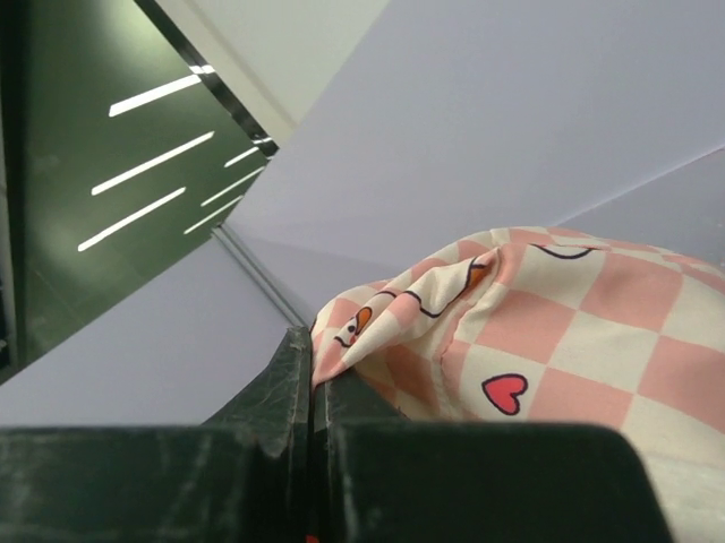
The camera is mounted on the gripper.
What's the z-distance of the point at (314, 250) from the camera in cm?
88.6
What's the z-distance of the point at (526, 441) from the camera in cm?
3.4
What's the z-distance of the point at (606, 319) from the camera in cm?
14.2
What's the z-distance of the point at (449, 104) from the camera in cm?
61.5
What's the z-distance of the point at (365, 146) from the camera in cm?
71.3
